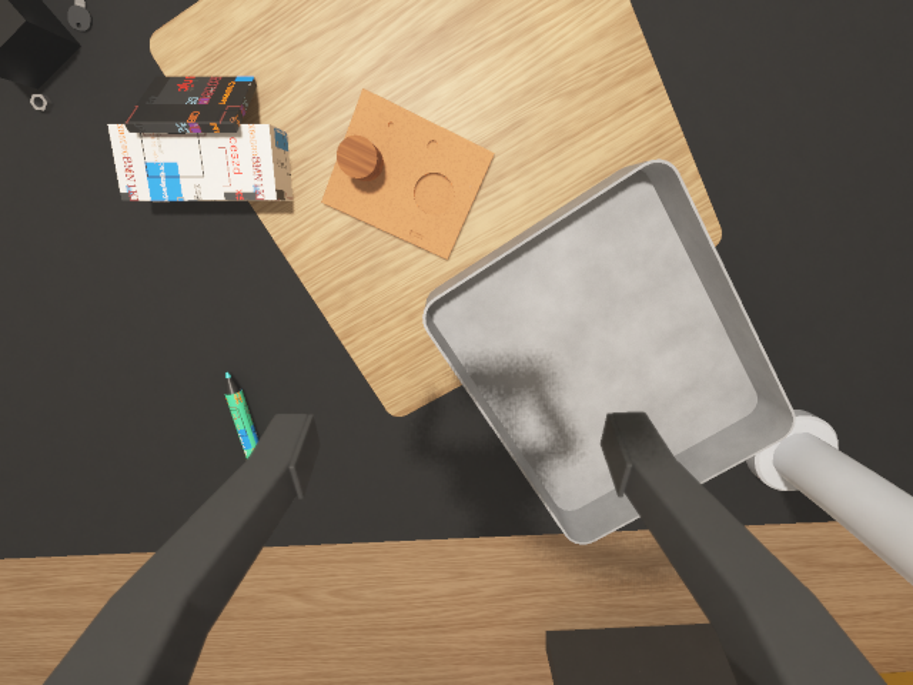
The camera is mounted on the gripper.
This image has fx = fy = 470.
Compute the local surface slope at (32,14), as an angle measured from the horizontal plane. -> About 89°
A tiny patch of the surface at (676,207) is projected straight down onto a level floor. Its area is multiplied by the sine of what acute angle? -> About 0°
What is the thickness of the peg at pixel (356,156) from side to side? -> About 3.3 centimetres
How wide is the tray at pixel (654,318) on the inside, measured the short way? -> About 24.6 centimetres
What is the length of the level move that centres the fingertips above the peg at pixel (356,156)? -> About 12.8 centimetres
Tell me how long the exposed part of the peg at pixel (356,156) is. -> About 4.3 centimetres
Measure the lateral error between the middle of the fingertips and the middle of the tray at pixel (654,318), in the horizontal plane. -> About 17.5 centimetres
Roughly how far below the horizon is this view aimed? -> About 75°
